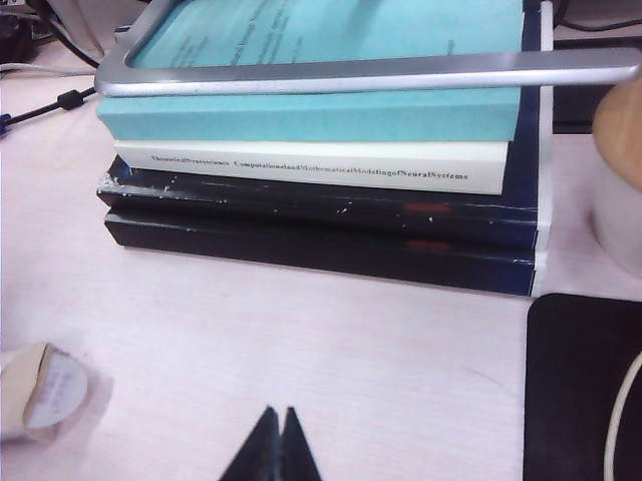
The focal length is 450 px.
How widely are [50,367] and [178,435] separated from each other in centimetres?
8.9

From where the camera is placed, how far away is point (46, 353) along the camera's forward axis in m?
0.274

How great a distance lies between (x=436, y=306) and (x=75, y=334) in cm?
24.0

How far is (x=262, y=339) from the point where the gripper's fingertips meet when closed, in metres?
0.188

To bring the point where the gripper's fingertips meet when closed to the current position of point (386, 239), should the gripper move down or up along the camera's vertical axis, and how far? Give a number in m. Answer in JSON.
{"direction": "up", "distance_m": 0.037}

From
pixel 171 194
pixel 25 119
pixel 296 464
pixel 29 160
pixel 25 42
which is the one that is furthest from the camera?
pixel 25 42

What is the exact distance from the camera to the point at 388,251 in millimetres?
269

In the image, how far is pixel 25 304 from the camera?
336mm

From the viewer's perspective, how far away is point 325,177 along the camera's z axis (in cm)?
27.6

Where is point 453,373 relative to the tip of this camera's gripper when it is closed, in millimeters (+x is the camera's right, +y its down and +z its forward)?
(77, 35, 149)

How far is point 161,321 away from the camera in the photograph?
303 mm

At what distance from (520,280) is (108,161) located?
36.2 cm

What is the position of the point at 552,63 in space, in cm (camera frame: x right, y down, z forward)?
(10.9, -8.5, 22.1)

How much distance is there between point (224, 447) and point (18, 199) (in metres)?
0.316

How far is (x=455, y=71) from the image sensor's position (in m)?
0.233

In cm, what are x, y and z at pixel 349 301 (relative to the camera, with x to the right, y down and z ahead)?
(1.4, 3.9, 28.3)

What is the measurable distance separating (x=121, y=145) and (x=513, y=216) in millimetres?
251

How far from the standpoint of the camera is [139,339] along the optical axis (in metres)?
0.298

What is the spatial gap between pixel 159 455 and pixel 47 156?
0.331 m

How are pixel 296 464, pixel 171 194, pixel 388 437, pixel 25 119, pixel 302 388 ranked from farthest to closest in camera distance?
pixel 25 119 → pixel 171 194 → pixel 302 388 → pixel 388 437 → pixel 296 464

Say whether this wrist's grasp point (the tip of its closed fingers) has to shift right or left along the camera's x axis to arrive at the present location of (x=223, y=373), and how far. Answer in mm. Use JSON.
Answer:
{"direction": "left", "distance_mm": 53}

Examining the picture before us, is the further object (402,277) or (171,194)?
(171,194)

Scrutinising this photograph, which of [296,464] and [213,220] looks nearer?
[296,464]

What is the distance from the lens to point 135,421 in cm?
26.4

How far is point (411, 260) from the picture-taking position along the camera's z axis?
10.56 inches

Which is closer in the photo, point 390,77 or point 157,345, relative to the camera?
point 390,77

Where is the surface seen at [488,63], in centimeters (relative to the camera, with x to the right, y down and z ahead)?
(8.1, -8.9, 23.1)
